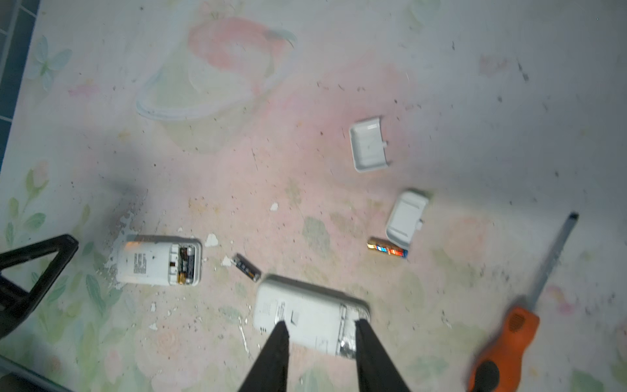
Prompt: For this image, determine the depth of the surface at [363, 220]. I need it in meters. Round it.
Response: 0.26 meters

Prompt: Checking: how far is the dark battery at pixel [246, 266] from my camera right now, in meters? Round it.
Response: 0.28 meters

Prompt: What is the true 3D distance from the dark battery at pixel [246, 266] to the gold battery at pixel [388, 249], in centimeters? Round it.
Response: 17 centimeters

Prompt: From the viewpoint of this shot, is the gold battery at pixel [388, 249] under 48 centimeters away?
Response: yes

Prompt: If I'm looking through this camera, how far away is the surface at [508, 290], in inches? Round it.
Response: 9 inches

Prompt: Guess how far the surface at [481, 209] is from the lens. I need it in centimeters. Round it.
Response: 23 centimeters

